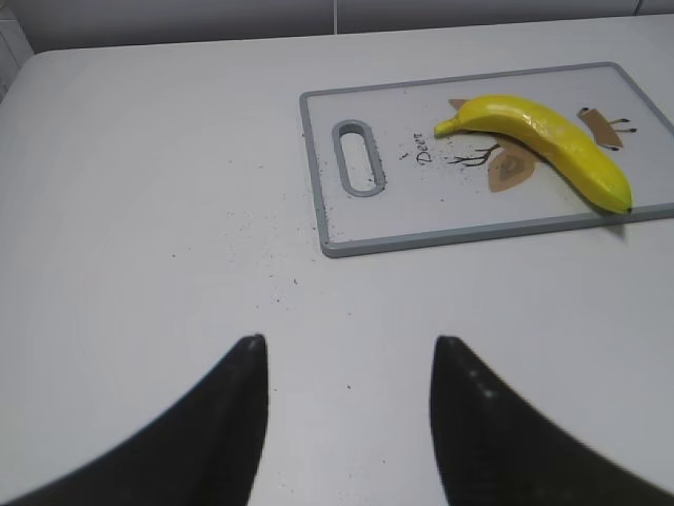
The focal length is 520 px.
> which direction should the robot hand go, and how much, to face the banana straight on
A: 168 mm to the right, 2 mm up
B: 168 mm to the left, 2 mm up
A
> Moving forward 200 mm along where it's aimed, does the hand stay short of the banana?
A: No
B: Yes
B
